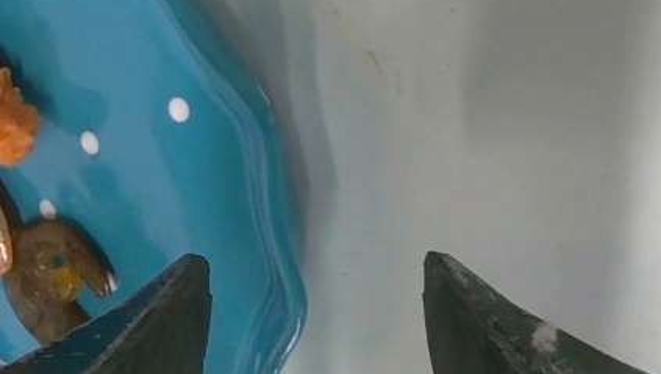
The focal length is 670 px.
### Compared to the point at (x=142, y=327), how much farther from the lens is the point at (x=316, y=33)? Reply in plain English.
My estimate is 0.076 m.

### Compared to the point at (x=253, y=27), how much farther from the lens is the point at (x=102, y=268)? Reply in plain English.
My estimate is 0.036 m.

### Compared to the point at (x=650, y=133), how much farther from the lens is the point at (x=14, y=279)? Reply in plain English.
My estimate is 0.081 m.

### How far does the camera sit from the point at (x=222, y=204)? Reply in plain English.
0.190 m.

